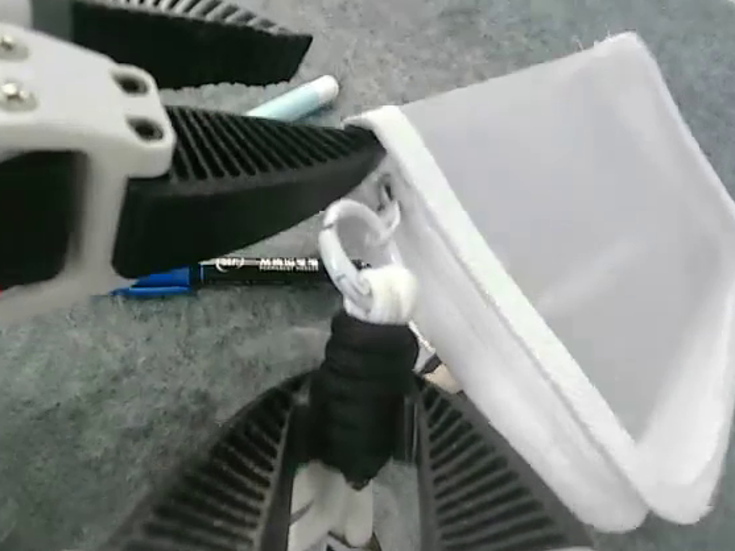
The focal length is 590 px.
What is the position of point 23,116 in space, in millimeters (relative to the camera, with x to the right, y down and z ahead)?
(-47, -22, 83)

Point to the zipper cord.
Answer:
(358, 368)

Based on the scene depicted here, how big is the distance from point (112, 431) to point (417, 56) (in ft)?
0.766

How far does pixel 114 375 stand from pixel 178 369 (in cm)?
2.3

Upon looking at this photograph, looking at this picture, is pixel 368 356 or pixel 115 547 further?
pixel 368 356

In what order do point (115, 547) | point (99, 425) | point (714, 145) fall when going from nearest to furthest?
1. point (115, 547)
2. point (99, 425)
3. point (714, 145)

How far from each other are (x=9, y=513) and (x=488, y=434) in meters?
0.180

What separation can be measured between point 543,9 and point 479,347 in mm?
271

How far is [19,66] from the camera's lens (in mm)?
91

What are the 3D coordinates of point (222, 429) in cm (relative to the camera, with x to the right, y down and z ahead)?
(-2.6, 2.7, 10.7)

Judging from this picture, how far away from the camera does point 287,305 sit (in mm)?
244

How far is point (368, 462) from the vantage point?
0.398ft

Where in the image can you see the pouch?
[594, 222]

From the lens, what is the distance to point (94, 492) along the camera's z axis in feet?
0.689

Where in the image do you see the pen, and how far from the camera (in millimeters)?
[265, 270], 250 millimeters

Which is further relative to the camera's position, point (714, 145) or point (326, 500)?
point (714, 145)

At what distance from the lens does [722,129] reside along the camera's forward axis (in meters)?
0.327

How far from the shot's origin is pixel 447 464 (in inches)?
3.92

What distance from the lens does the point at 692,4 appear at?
372 millimetres

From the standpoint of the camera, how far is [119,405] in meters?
0.222
